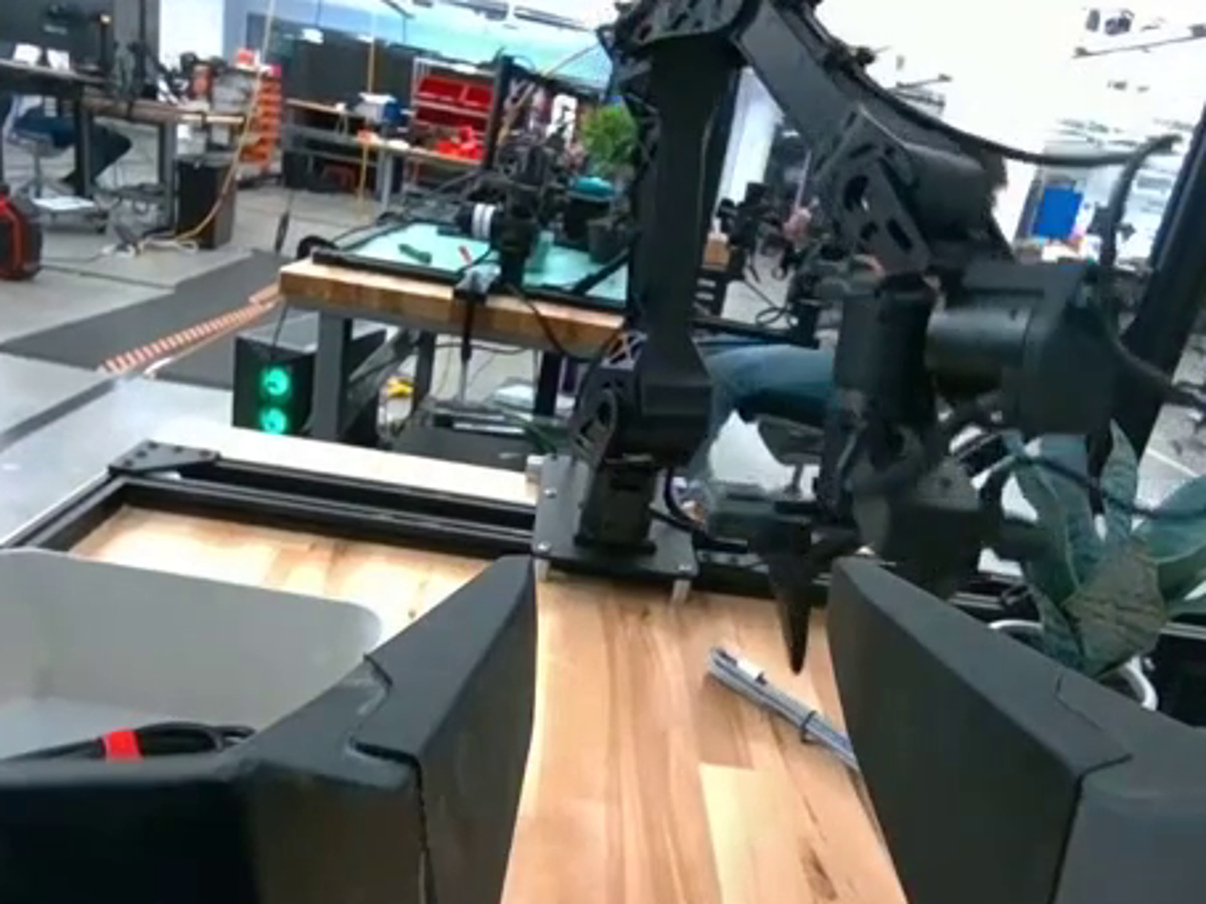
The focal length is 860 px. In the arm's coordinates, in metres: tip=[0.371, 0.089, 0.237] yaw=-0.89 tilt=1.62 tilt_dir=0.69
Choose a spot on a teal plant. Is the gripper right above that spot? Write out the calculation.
Teal plant: pixel (1117, 568)
Where the gripper would land: below the image
Gap right in the image ≈ 0.263 m
Gap up in the image ≈ 0.311 m
Image right, in the arm's axes = (cos(yaw), sin(yaw)) = (cos(-0.89), sin(-0.89)) = (0.629, -0.777)
Image up, in the arm's axes = (-sin(yaw), cos(yaw)) = (0.777, 0.629)
Move = gap right · image right + gap up · image up = 0.263 · (0.629, -0.777) + 0.311 · (0.777, 0.629) = (0.407, -0.009) m
Goal = tip + move = (0.371, 0.089) + (0.407, -0.009) = (0.778, 0.080) m
Length of the move = √(0.407² + (-0.009)²) = 0.407 m
Lined up (within 0.02 m)? 0.407 ≥ 0.02, so no
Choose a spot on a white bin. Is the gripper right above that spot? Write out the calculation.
White bin: pixel (51, 648)
Where the gripper would land: below the image
Gap right in the image ≈ -0.258 m
Gap up in the image ≈ 0.259 m
Image right, in the arm's axes = (cos(yaw), sin(yaw)) = (cos(-0.89), sin(-0.89)) = (0.629, -0.777)
Image up, in the arm's axes = (-sin(yaw), cos(yaw)) = (0.777, 0.629)
Move = gap right · image right + gap up · image up = -0.258 · (0.629, -0.777) + 0.259 · (0.777, 0.629) = (0.039, 0.363) m
Goal = tip + move = (0.371, 0.089) + (0.039, 0.363) = (0.410, 0.452) m
Length of the move = √(0.039² + 0.363²) = 0.365 m
Lined up (within 0.02 m)? 0.365 ≥ 0.02, so no
